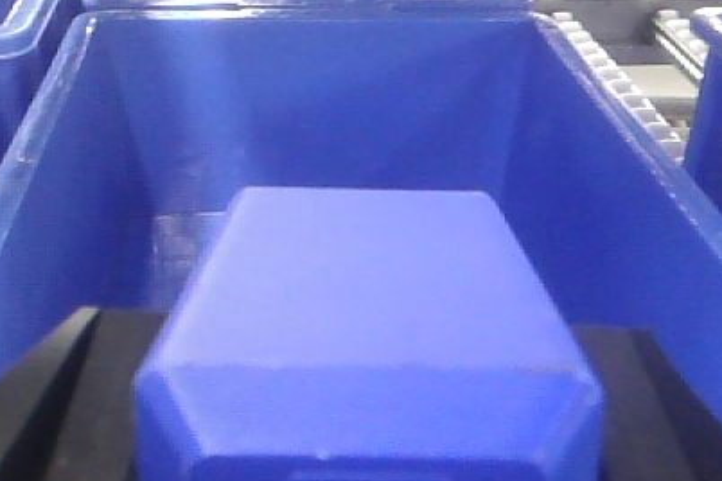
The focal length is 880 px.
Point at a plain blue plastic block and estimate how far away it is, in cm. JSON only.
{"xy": [365, 384], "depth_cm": 7.7}
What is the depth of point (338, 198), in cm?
13.0
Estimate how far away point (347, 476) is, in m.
0.070
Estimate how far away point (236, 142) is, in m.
0.694
